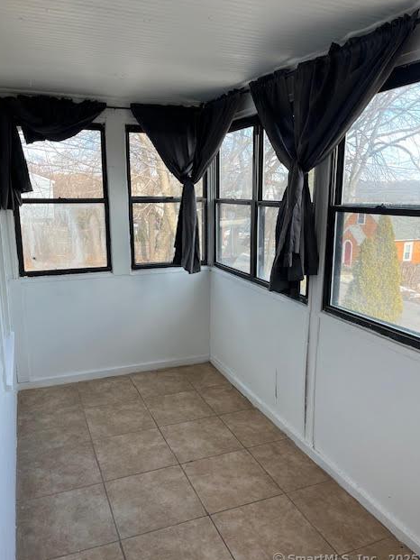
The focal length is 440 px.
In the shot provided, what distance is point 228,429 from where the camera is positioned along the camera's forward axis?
3.15 meters

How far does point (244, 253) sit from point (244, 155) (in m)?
0.78

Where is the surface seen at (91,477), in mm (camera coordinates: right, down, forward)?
(-706, 1176, 2636)

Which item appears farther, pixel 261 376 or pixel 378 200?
pixel 261 376

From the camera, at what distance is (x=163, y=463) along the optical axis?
278 cm

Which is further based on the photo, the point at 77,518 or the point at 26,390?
the point at 26,390

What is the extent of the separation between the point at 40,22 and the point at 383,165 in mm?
1714

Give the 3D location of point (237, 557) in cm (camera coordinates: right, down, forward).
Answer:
(13, 130, 207)

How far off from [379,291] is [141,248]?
2304mm

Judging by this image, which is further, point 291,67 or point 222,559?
point 291,67

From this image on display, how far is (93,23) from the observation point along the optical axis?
1995 millimetres

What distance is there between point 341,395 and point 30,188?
8.77 ft

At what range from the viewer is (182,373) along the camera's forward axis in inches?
162

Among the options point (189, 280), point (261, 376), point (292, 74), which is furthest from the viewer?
point (189, 280)

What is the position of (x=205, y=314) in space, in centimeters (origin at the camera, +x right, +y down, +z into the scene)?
(-4, 33, 428)

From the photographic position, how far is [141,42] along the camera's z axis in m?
2.25

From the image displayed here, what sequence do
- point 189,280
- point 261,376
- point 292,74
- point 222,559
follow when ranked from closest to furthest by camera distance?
point 222,559 → point 292,74 → point 261,376 → point 189,280

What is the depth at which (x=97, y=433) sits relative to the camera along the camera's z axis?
311cm

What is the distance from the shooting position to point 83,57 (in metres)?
2.50

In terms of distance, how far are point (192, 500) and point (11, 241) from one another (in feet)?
7.77

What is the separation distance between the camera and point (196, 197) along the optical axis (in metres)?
4.06

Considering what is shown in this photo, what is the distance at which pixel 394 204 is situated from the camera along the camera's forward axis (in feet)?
6.92

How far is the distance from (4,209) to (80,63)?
1.34 metres
